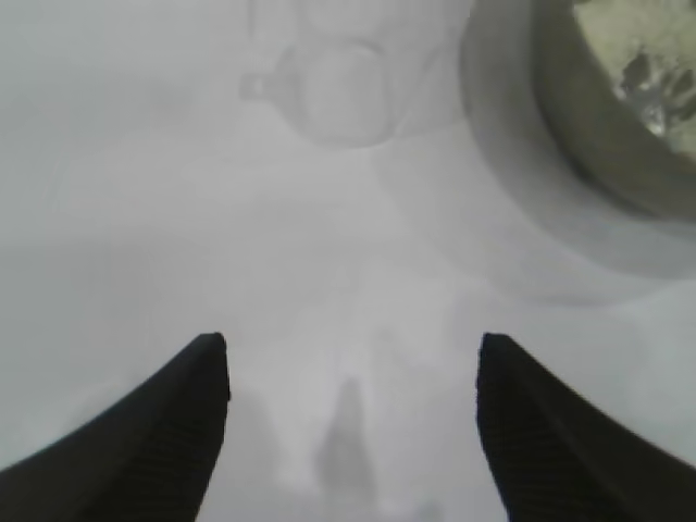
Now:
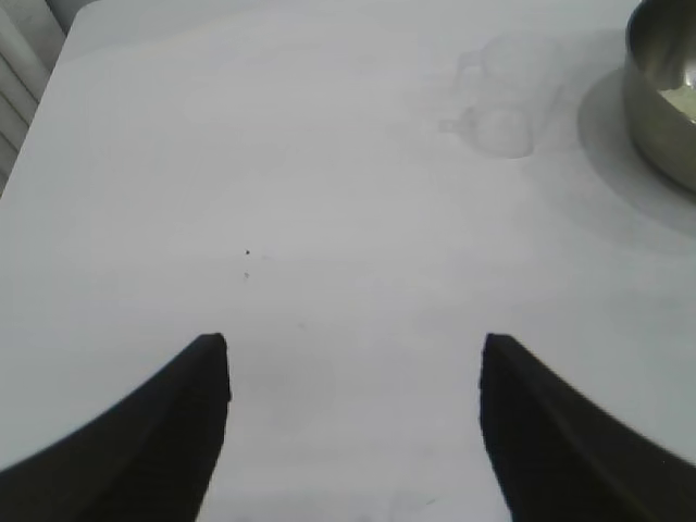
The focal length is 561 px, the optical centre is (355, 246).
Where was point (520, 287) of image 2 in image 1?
[384, 396]
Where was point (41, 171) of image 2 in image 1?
out of view
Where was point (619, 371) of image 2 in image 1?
out of view
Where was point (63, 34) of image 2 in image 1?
out of view
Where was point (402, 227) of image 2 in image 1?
[189, 306]
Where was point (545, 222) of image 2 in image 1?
[417, 266]
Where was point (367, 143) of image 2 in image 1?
[117, 134]
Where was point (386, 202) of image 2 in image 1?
[158, 257]
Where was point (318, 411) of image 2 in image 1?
out of view
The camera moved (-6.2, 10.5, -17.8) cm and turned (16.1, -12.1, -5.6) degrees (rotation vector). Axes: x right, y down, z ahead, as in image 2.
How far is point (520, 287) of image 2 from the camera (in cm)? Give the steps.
Match in image 1: (384, 396)
Lens distortion: small
Corrected for the turn = (384, 396) rotated by (-16.1, 12.1, 5.6) degrees = (492, 602)
Shift in y = 602 − 287 = 315 px
Pixels from centre = 602 − 246 = 356 px
Depth = (focal length × move down − pixels from centre × move ahead) ÷ shift = (561 × 10.5 − 356 × (-17.8)) ÷ 315 = (5890.5 − (-6336.8)) ÷ 315 = 12227.3 ÷ 315 = 38.8 cm
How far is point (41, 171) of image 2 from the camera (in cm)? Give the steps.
Match in image 1: out of view, so can't triangulate
Estimated depth ≈ 46.2 cm
